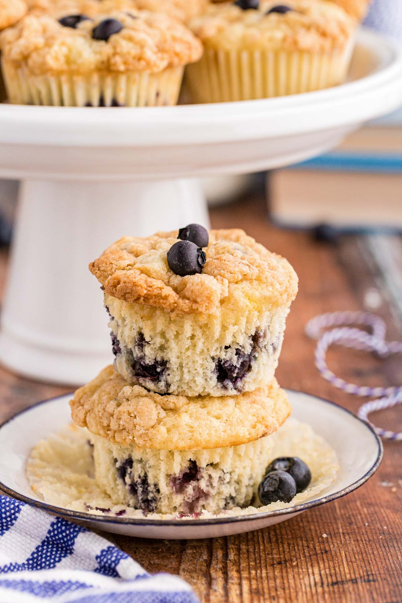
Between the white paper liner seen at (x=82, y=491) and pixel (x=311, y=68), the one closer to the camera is the white paper liner seen at (x=82, y=491).
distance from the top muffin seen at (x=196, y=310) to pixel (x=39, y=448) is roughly 9.8 centimetres
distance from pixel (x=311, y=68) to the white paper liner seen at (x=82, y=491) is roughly 23.4 centimetres
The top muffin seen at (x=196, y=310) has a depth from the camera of 36.9 centimetres.
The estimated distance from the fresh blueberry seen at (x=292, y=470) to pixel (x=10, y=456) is 10.3 centimetres.
